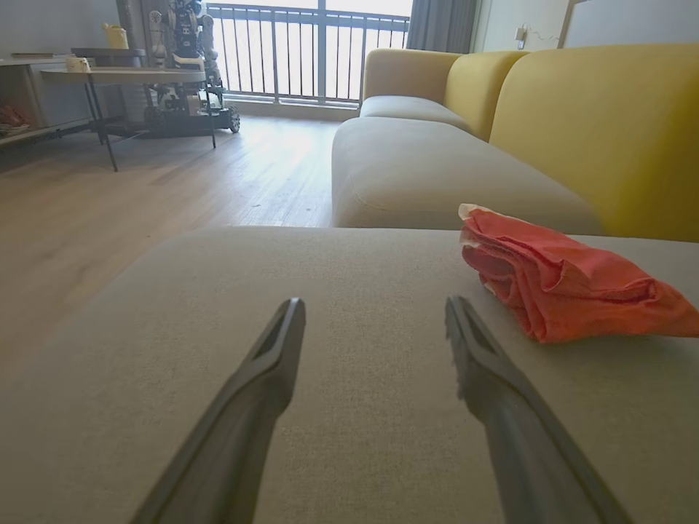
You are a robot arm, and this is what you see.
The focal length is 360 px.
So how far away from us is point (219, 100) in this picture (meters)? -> 2.875 m
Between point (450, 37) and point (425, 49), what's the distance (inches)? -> 9.7 in
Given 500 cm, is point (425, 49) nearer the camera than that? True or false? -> true
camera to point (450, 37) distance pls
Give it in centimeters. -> 335.8 cm
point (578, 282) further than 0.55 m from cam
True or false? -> false
